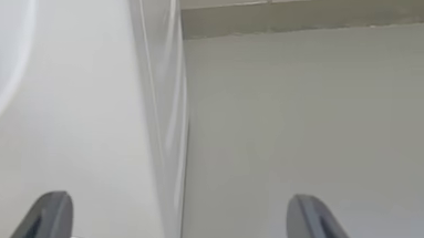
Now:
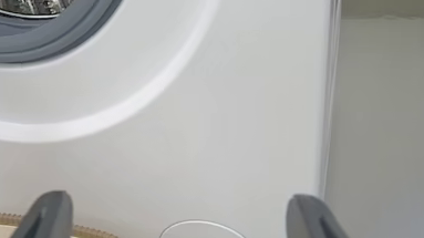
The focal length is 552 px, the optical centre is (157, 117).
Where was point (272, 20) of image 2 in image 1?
[84, 43]
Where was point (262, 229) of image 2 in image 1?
out of view
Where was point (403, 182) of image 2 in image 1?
[251, 180]
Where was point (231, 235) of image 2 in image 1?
out of view
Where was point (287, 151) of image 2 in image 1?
[119, 160]
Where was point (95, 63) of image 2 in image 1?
out of view
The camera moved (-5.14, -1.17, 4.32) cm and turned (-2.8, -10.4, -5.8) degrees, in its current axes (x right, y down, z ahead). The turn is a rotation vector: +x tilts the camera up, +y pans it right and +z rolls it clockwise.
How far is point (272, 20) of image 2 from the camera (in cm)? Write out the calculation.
Match in image 1: (84, 43)
Lens distortion: small
Corrected for the turn = (84, 43) rotated by (2.8, 10.4, 5.8) degrees = (194, 14)
Parallax in x = 194 − 272 = -78 px
Pixels from centre = 194 − 157 = 37 px
Depth = (focal length × move right − pixels from centre × move ahead) / parallax = (552 × (-5.14) − 37 × 4.32) / (-78) = (-2837.28 − 159.84) / (-78) = -2997.12 / (-78) = 38.4 cm
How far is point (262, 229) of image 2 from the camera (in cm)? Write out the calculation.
Match in image 1: out of view, so can't triangulate
Depth ≈ 50.2 cm
